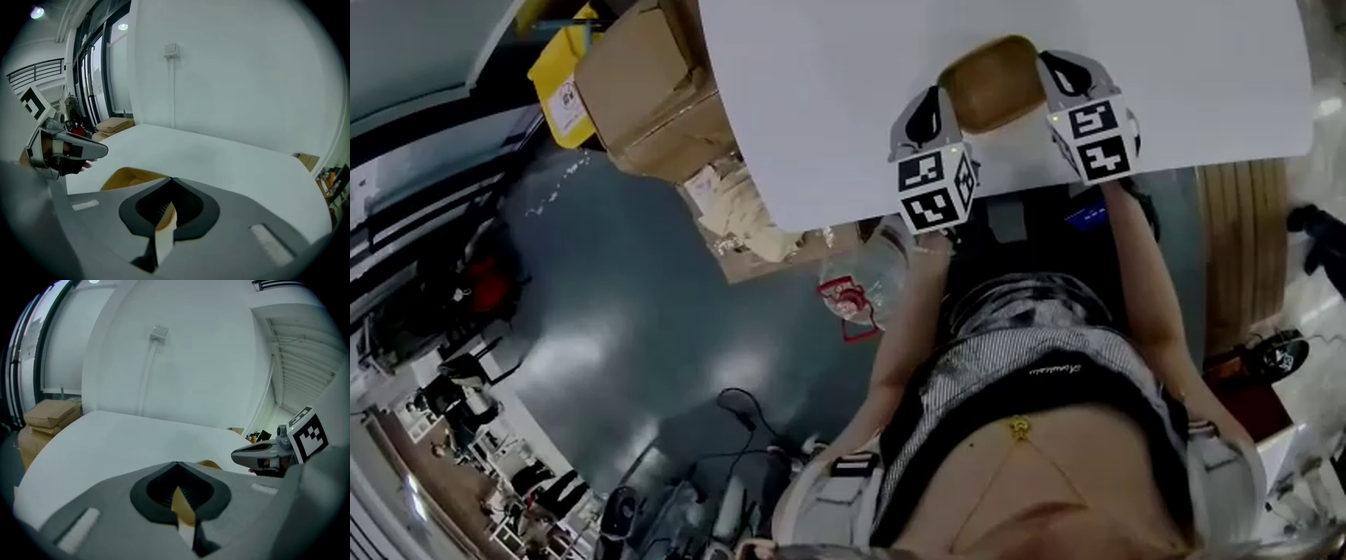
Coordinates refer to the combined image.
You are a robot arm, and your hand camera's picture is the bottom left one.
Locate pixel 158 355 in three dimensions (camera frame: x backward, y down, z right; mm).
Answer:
(-376, -357, -92)

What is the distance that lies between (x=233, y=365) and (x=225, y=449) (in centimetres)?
69.6

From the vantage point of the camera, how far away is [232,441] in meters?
0.51

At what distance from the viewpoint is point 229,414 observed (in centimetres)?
81.9

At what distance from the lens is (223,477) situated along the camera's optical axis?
0.192ft

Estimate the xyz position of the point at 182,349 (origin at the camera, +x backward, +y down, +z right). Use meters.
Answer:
(-0.394, -0.420, 0.042)

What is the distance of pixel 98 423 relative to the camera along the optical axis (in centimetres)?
28.3

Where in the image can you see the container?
(210, 464)

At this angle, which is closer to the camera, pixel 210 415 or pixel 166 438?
pixel 166 438

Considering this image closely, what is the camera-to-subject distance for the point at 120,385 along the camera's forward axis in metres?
0.38

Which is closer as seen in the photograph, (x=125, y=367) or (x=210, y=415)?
(x=125, y=367)

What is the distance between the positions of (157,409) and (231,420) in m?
0.87

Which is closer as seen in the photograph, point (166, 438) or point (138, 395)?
point (166, 438)

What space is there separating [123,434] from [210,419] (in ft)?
2.24

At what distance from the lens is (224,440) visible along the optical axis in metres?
0.50

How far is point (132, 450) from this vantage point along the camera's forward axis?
0.801ft

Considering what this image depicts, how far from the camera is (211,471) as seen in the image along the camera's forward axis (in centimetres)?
7.5

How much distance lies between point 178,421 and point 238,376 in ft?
2.41
